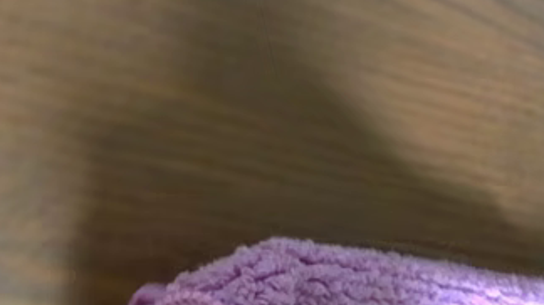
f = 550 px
* **foreground pick, pixel x=445, y=128 vs pixel x=202, y=222:** pixel x=202, y=222
* **distance between pixel x=425, y=146 and pixel x=188, y=41:** 107 mm
* **true distance pixel x=202, y=222 to pixel x=193, y=52:** 60 mm
* **depth reading for pixel x=188, y=41:** 193 mm
* **distance from camera to pixel x=368, y=36:** 225 mm
* **pixel x=193, y=52/pixel x=425, y=146 closer to camera:** pixel x=193, y=52
